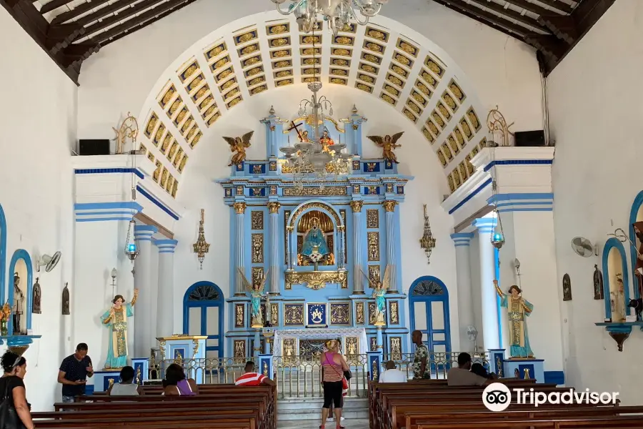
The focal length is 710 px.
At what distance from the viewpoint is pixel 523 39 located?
14641 millimetres

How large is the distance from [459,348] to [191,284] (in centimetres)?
772

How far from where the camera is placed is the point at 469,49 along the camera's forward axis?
15.1m

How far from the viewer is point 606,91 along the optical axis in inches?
463

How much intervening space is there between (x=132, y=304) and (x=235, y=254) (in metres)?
6.67

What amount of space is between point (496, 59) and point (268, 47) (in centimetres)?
576

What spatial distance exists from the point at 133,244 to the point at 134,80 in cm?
352

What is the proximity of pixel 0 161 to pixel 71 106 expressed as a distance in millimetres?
3704

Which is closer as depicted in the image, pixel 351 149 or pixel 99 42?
pixel 99 42

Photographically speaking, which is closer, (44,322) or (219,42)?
(44,322)

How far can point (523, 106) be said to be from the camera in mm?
14688

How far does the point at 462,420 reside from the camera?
6.55 meters

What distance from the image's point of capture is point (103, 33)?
14078mm

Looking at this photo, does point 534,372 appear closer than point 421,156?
Yes

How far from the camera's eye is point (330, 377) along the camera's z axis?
10.9 meters

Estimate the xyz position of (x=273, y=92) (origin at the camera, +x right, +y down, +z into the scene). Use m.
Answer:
(-1.42, -3.58, 20.72)

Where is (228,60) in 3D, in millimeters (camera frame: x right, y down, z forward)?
(-2298, -3795, 17391)

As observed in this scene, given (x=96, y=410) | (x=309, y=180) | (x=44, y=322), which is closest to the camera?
(x=96, y=410)

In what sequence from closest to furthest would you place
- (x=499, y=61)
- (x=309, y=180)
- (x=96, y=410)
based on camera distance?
1. (x=96, y=410)
2. (x=499, y=61)
3. (x=309, y=180)

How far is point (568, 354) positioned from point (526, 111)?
197 inches

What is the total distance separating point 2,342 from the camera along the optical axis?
1009cm

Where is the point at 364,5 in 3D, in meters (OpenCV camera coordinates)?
(0.49, -2.40, 8.10)

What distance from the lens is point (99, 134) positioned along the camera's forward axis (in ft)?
47.1
